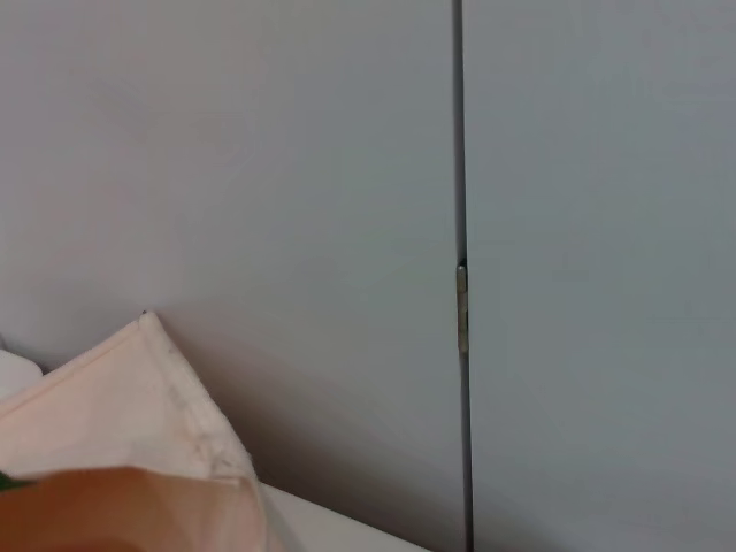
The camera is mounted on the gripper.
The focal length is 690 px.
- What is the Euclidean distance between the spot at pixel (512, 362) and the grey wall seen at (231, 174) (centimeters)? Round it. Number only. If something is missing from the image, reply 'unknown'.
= 16
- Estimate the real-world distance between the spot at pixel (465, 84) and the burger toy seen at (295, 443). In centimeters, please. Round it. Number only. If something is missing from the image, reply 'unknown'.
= unknown
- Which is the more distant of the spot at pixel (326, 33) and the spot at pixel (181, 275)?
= spot at pixel (181, 275)
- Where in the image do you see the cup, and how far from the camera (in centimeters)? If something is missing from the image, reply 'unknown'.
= unknown
